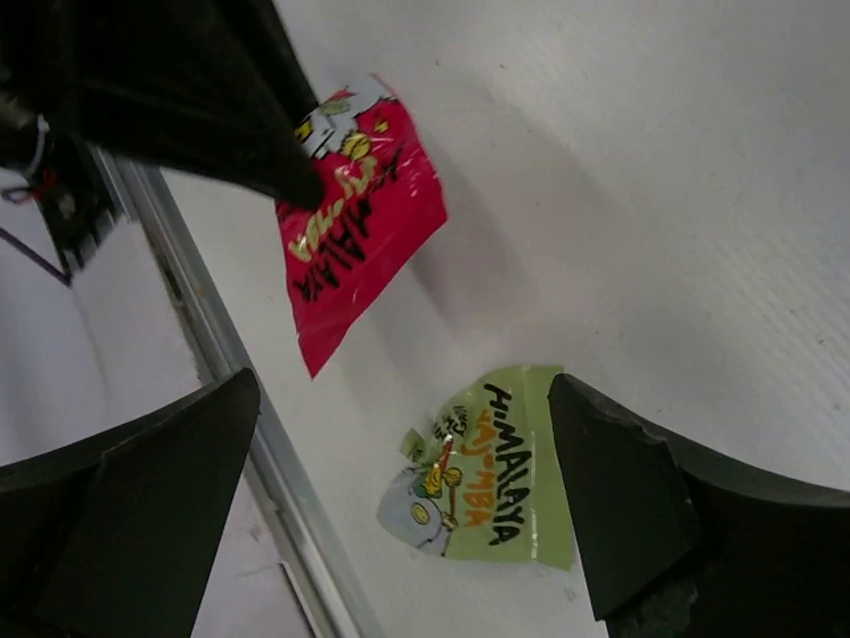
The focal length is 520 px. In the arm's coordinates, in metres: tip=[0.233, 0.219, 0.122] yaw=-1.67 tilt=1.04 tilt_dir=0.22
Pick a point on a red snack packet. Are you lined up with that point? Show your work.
Red snack packet: pixel (347, 249)
Going straight down, the gripper lands at: (515, 378)
Offset right in the picture ≈ -0.029 m
Offset up in the picture ≈ 0.044 m
Picture right, in the arm's axes = (cos(yaw), sin(yaw)) = (cos(-1.67), sin(-1.67)) = (-0.099, -0.995)
Picture up, in the arm's axes = (-sin(yaw), cos(yaw)) = (0.995, -0.099)
Move = offset right * picture right + offset up * picture up = -0.029 * (-0.099, -0.995) + 0.044 * (0.995, -0.099) = (0.047, 0.024) m
New position = tip + move = (0.233, 0.219) + (0.047, 0.024) = (0.280, 0.243) m
Distance to move = sqrt(0.047^2 + 0.024^2) = 0.053 m
Lined up (within 0.02 m)? 0.053 >= 0.02, so no
